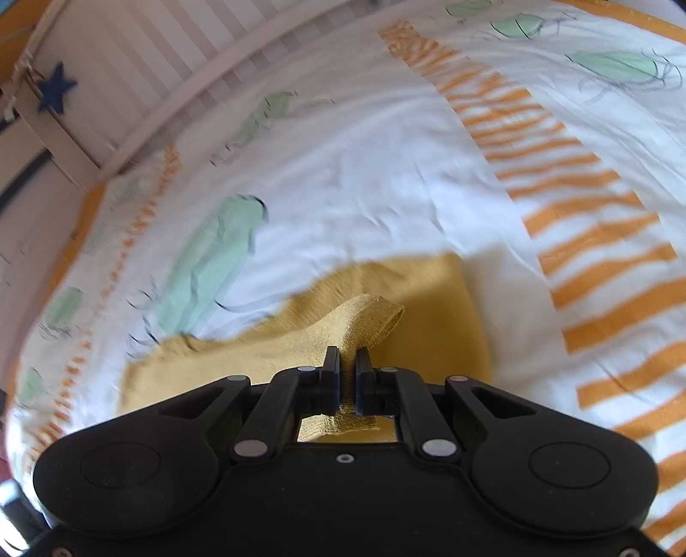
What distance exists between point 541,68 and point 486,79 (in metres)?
0.086

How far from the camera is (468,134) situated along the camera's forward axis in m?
0.287

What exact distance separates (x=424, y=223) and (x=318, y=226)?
0.115 metres

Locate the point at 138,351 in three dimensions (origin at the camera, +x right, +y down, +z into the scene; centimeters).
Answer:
(-31.0, 10.5, 39.5)

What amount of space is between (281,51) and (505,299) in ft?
3.506

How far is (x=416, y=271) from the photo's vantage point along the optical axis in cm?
22.3

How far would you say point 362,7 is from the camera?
0.730 meters

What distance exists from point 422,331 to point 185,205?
659 millimetres

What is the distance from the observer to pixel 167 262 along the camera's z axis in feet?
1.716

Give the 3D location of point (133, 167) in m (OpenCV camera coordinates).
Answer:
(-0.916, -0.488, 1.089)

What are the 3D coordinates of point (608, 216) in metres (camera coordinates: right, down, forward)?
(0.171, -0.042, 0.155)

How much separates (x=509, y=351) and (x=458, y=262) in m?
0.067

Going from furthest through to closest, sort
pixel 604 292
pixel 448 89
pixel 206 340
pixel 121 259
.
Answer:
pixel 121 259, pixel 448 89, pixel 206 340, pixel 604 292

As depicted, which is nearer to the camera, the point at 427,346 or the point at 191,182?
the point at 427,346

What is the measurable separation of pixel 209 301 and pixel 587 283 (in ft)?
1.217

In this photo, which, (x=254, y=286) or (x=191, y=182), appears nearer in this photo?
(x=254, y=286)

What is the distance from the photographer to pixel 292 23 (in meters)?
0.745

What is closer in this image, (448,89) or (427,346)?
(427,346)

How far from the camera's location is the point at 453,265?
0.641ft

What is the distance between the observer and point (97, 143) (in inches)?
39.46

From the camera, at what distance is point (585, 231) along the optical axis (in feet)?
0.522

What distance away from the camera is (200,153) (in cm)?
87.7

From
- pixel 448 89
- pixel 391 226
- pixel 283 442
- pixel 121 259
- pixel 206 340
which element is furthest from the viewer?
pixel 121 259
